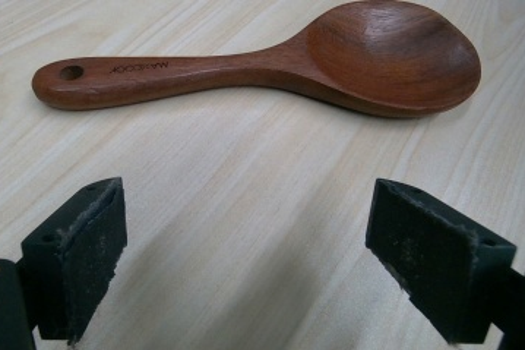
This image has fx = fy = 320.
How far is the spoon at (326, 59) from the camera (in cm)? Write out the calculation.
Physical size ≈ 19.9 cm
Opposite edges: (68, 59), (478, 59)
Apparent size = 478 - 68 = 410 px
Distance = focal length * physical size / apparent size = 320 * 19.9 / 410 = 15.5 cm
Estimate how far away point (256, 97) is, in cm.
15.5
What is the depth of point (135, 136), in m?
0.139
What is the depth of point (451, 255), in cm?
6.7
